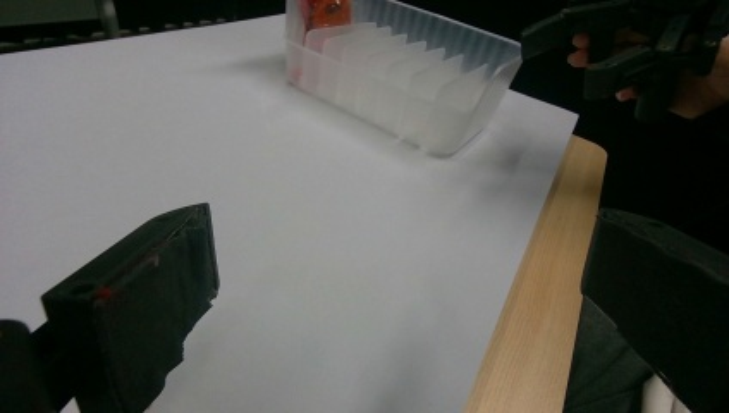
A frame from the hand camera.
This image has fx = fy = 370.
1. What's the z-distance of point <147, 52> from the camera?
Point <147, 52> is at a depth of 0.422 metres.
2. Tell me the distance from the camera to point <287, 157>.
Point <287, 157> sits 0.313 metres from the camera.
3. What's the depth of point <300, 258> in this frame?
Point <300, 258> is at a depth of 0.231 metres.
4. If you measured straight from point <287, 157> to point <520, 117> with a ruler, what would you get?
The actual distance between point <287, 157> and point <520, 117> is close to 0.318 metres.
5. What's the distance from my viewpoint to point <399, 379>?
Measured from the camera, point <399, 379> is 0.184 metres away.
